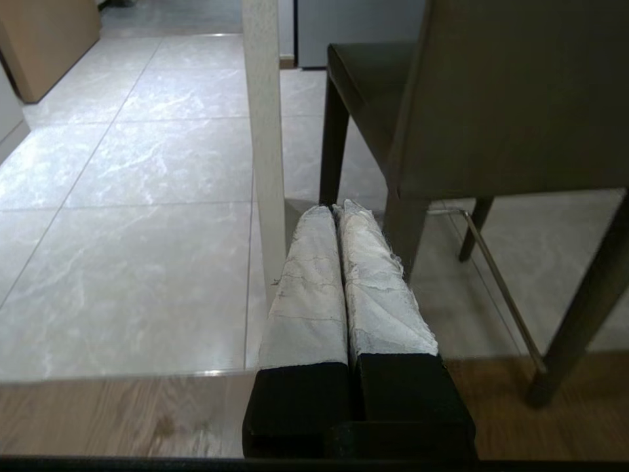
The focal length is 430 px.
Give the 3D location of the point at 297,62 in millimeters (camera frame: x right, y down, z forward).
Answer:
(-91, -876, 2161)

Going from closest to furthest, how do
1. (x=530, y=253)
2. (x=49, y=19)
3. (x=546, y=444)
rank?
(x=546, y=444) → (x=530, y=253) → (x=49, y=19)

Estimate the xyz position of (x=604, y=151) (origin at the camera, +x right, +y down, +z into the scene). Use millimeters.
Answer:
(299, -87, 451)

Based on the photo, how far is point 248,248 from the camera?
1.18 metres

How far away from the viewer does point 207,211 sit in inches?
51.03

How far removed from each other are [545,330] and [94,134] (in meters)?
1.67

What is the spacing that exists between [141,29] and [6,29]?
1.09m

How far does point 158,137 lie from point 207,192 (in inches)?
17.26

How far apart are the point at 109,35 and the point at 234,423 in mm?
2614

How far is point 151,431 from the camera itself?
30.86 inches

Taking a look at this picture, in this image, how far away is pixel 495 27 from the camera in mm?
349

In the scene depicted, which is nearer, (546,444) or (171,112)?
(546,444)

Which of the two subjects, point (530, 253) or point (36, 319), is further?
point (530, 253)

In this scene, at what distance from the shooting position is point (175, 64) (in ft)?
7.27

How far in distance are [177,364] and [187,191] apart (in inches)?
25.56

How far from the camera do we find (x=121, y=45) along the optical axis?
242.7cm

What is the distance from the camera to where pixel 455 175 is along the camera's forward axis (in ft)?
1.47

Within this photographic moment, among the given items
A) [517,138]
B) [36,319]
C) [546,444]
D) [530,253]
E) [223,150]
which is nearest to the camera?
[517,138]

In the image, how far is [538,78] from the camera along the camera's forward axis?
38.5 cm

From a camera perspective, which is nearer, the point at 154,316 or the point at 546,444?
the point at 546,444

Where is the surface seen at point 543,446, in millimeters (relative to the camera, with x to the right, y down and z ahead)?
(424, 391, 796)

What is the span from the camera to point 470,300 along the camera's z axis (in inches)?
41.68

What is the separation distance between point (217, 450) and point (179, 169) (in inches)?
38.63
